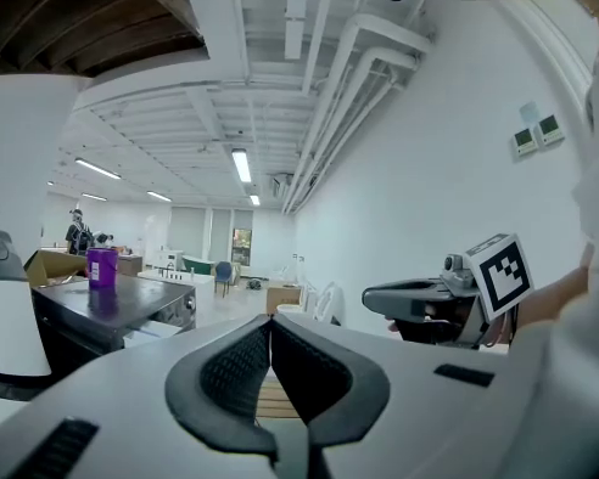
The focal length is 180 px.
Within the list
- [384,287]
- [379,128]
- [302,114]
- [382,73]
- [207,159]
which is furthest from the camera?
[207,159]

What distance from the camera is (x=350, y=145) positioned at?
2088 millimetres

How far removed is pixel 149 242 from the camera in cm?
398.7

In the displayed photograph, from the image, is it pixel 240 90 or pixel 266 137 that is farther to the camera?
pixel 266 137

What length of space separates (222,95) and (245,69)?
661 millimetres

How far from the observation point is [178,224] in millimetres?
4303

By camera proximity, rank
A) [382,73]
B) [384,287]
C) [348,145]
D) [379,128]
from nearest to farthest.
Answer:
[384,287] < [382,73] < [379,128] < [348,145]

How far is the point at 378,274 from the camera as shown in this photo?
5.022 ft

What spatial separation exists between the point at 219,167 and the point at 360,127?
9.154 feet

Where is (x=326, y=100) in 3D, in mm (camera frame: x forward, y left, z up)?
(1195, -249, 1068)

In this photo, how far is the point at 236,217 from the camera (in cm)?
459.4

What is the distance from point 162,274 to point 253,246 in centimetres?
227.9

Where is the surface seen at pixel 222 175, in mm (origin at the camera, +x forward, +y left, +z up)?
(3631, 1690, 1416)

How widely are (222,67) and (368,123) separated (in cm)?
143.5

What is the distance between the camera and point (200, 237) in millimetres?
4480

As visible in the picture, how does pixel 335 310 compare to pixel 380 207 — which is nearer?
pixel 380 207

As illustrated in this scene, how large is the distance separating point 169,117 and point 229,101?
879mm

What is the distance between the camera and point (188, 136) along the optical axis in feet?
6.969

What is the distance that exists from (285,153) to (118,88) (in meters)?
2.430

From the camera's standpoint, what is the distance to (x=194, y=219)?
4429 millimetres

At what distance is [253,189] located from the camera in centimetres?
409.8

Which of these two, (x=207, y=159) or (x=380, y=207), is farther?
(x=207, y=159)

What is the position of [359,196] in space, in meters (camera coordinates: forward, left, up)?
(1.884, -0.643, 0.445)
